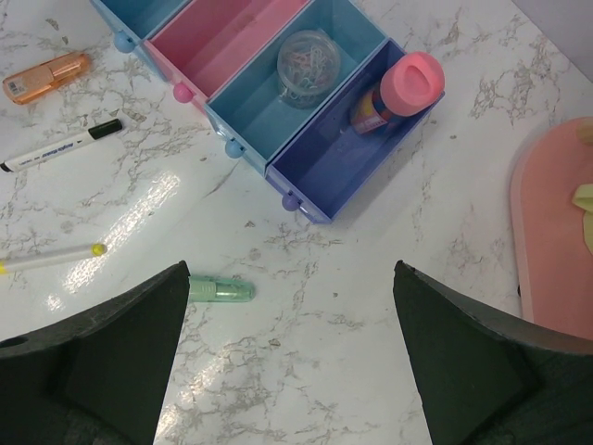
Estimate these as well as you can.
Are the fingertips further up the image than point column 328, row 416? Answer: yes
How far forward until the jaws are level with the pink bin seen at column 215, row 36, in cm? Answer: 32.2
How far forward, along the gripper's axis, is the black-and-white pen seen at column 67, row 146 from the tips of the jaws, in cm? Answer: 21.7
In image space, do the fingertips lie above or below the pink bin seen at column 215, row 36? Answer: below
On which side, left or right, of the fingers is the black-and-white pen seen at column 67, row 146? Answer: left
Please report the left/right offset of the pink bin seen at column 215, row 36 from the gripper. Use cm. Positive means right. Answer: -8.1
